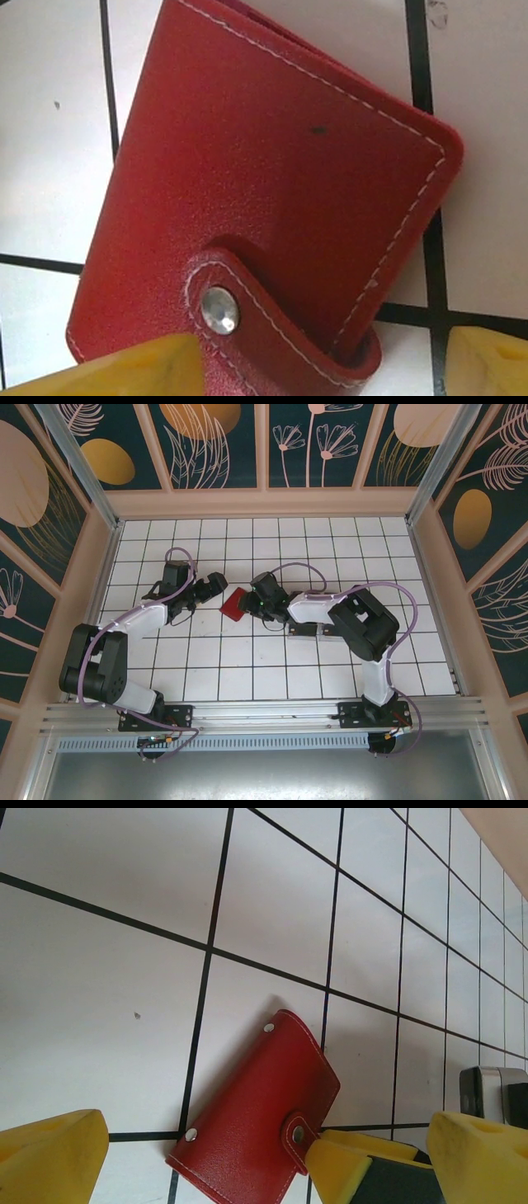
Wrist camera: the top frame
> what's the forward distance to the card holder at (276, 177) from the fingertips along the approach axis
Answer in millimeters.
16 mm or so.
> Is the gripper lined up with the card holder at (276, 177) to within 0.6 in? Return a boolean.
false
